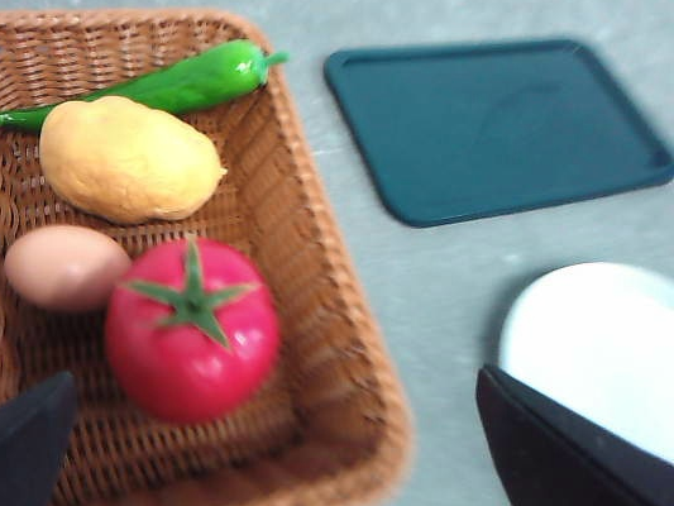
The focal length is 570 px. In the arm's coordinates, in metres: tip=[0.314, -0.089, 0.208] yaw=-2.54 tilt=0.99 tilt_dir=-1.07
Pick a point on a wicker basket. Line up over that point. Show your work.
Wicker basket: at (334, 310)
Where the gripper would land: (236, 504)
Gap right in the image ≈ 0.045 m
Gap up in the image ≈ 0.090 m
Image right, in the arm's axes = (cos(yaw), sin(yaw)) = (cos(-2.54), sin(-2.54)) = (-0.824, -0.566)
Image up, in the arm's axes = (-sin(yaw), cos(yaw)) = (0.566, -0.824)
Move = gap right * image right + gap up * image up = 0.045 * (-0.824, -0.566) + 0.090 * (0.566, -0.824) = (0.014, -0.100) m
Goal = tip + move = (0.314, -0.089) + (0.014, -0.100) = (0.328, -0.189) m
Length of the move = sqrt(0.014^2 + (-0.100)^2) = 0.101 m
Lined up already (within 0.02 m)? 0.101 >= 0.02, so no
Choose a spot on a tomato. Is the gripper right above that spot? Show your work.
Tomato: at (191, 333)
Where the gripper would land: (236, 504)
Gap right in the image ≈ -0.022 m
Gap up in the image ≈ 0.060 m
Image right, in the arm's axes = (cos(yaw), sin(yaw)) = (cos(-2.54), sin(-2.54)) = (-0.824, -0.566)
Image up, in the arm's axes = (-sin(yaw), cos(yaw)) = (0.566, -0.824)
Move = gap right * image right + gap up * image up = -0.022 * (-0.824, -0.566) + 0.060 * (0.566, -0.824) = (0.052, -0.037) m
Goal = tip + move = (0.314, -0.089) + (0.052, -0.037) = (0.366, -0.126) m
Length of the move = sqrt(0.052^2 + (-0.037)^2) = 0.064 m
Lined up (within 0.02 m)? 0.064 >= 0.02, so no
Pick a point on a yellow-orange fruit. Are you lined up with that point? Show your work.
Yellow-orange fruit: at (127, 157)
Where the gripper would land: (236, 504)
Gap right in the image ≈ -0.062 m
Gap up in the image ≈ 0.157 m
Image right, in the arm's axes = (cos(yaw), sin(yaw)) = (cos(-2.54), sin(-2.54)) = (-0.824, -0.566)
Image up, in the arm's axes = (-sin(yaw), cos(yaw)) = (0.566, -0.824)
Move = gap right * image right + gap up * image up = -0.062 * (-0.824, -0.566) + 0.157 * (0.566, -0.824) = (0.140, -0.094) m
Goal = tip + move = (0.314, -0.089) + (0.140, -0.094) = (0.454, -0.183) m
Length of the move = sqrt(0.140^2 + (-0.094)^2) = 0.169 m
Lined up (within 0.02 m)? 0.169 >= 0.02, so no
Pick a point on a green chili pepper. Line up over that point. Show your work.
Green chili pepper: at (156, 87)
Where the gripper would land: (236, 504)
Gap right in the image ≈ -0.056 m
Gap up in the image ≈ 0.225 m
Image right, in the arm's axes = (cos(yaw), sin(yaw)) = (cos(-2.54), sin(-2.54)) = (-0.824, -0.566)
Image up, in the arm's axes = (-sin(yaw), cos(yaw)) = (0.566, -0.824)
Move = gap right * image right + gap up * image up = -0.056 * (-0.824, -0.566) + 0.225 * (0.566, -0.824) = (0.173, -0.154) m
Goal = tip + move = (0.314, -0.089) + (0.173, -0.154) = (0.487, -0.243) m
Length of the move = sqrt(0.173^2 + (-0.154)^2) = 0.232 m
Lined up already (within 0.02 m)? 0.232 >= 0.02, so no
